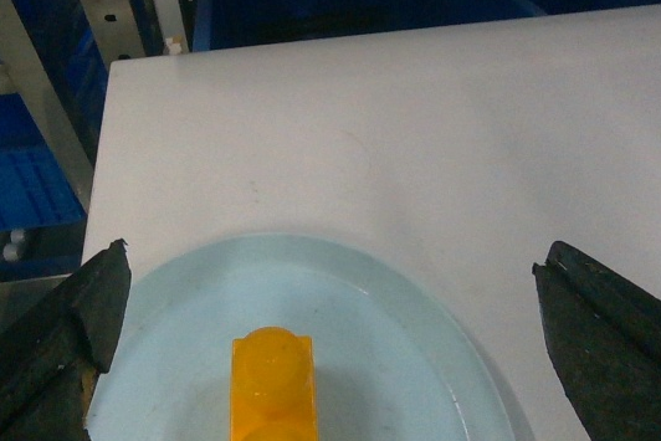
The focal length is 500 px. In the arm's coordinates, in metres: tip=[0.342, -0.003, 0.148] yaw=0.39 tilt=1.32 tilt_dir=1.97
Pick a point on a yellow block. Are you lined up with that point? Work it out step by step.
Yellow block: pixel (270, 386)
Spot straight below the gripper: (327, 423)
Offset right in the picture ≈ -0.019 m
Offset up in the picture ≈ 0.009 m
Picture right, in the arm's axes = (cos(yaw), sin(yaw)) = (cos(0.39), sin(0.39)) = (0.925, 0.380)
Picture up, in the arm's axes = (-sin(yaw), cos(yaw)) = (-0.380, 0.925)
Move = offset right · picture right + offset up · picture up = -0.019 · (0.925, 0.380) + 0.009 · (-0.380, 0.925) = (-0.021, 0.001) m
Target = tip + move = (0.342, -0.003) + (-0.021, 0.001) = (0.321, -0.002) m
Distance to move = √((-0.021)² + 0.001²) = 0.021 m
Lined up (within 0.02 m)? 0.021 ≥ 0.02, so no
